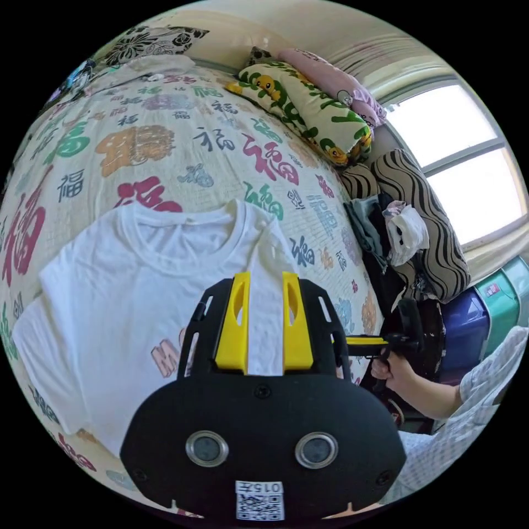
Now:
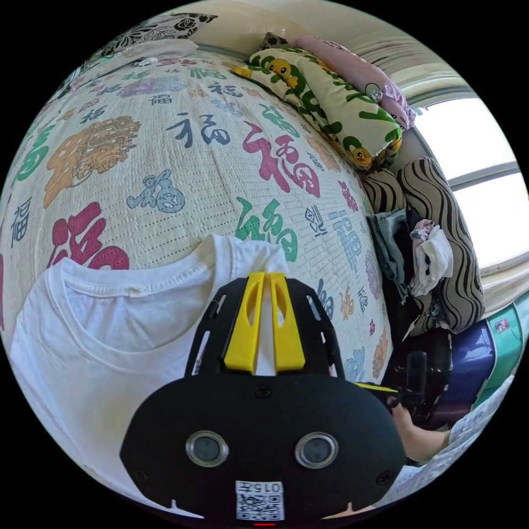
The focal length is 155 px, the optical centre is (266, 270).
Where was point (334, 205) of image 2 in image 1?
[311, 191]
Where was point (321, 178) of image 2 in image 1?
[300, 172]
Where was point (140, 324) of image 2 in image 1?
[188, 242]
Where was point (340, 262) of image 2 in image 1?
[317, 228]
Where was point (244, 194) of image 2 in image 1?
[247, 180]
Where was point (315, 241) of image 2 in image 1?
[296, 212]
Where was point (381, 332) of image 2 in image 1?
[365, 294]
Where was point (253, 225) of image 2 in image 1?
[254, 196]
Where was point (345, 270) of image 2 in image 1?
[322, 235]
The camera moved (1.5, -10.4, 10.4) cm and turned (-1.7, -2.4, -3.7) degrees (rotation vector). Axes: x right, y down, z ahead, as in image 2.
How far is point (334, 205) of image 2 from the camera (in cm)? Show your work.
In image 1: (311, 191)
Lens distortion: too large to triangulate
Depth by eye: about 35.9 cm
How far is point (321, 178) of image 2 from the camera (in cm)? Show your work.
In image 1: (300, 172)
Lens distortion: too large to triangulate
Depth by eye: about 35.4 cm
